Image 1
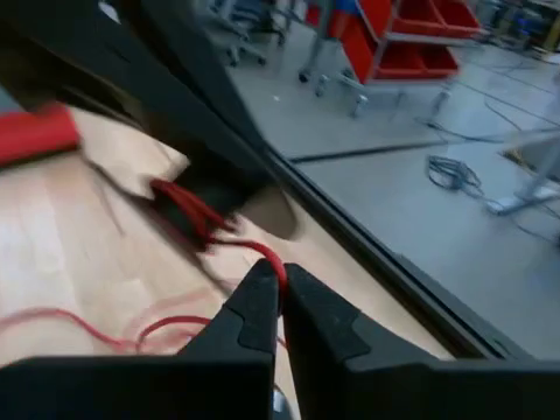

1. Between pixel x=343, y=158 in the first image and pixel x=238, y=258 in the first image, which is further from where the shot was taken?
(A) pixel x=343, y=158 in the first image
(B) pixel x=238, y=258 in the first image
A
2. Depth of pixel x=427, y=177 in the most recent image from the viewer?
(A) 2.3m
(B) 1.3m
A
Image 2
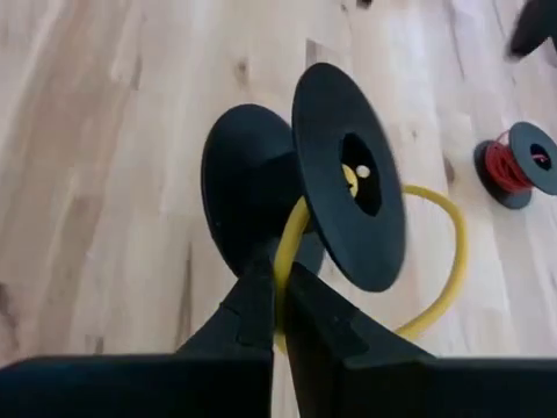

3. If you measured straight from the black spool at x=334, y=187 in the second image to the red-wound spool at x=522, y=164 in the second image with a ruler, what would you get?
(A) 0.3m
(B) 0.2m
A
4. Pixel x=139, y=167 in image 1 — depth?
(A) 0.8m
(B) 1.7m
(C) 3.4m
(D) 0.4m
D
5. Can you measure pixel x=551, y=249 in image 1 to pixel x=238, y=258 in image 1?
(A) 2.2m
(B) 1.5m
A
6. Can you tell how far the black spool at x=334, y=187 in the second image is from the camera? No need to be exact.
0.1m
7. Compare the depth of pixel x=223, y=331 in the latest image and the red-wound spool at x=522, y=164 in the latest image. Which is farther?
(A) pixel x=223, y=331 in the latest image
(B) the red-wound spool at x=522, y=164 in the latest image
B
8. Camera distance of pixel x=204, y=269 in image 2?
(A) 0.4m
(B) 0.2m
B
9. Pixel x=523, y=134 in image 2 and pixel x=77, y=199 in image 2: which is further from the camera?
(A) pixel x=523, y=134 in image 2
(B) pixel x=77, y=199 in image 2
A
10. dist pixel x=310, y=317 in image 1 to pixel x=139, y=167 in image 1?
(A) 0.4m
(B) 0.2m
A
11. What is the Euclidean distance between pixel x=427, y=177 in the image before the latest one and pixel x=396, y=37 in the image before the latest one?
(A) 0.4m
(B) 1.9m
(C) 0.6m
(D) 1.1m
D
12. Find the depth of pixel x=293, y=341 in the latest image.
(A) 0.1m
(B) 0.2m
A
